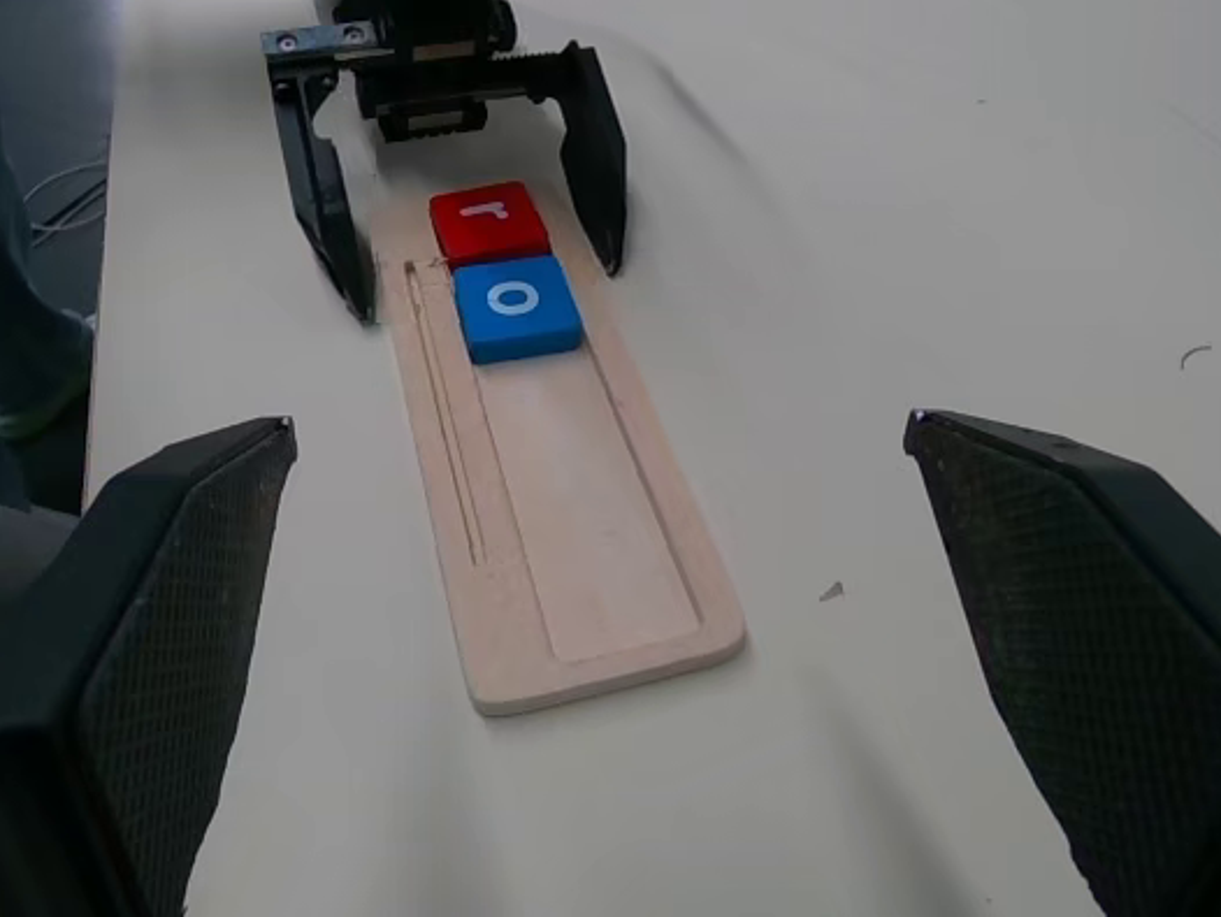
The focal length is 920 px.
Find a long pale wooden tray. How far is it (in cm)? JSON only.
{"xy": [583, 574], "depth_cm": 21.5}
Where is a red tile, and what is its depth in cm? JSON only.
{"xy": [490, 221], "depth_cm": 27.4}
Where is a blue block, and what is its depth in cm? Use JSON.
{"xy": [516, 307], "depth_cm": 25.1}
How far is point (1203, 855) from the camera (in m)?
0.061
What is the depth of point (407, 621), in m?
0.210
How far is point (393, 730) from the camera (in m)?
0.193
